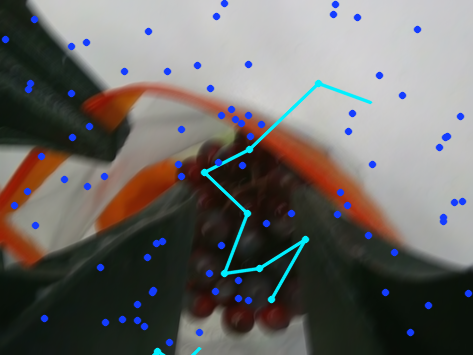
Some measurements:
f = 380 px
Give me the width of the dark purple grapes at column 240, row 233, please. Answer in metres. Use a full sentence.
The real width of the dark purple grapes at column 240, row 233 is roughly 0.018 m.
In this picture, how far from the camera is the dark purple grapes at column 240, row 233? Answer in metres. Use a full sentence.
Seen from the camera, the dark purple grapes at column 240, row 233 lie at a depth of 0.220 m.
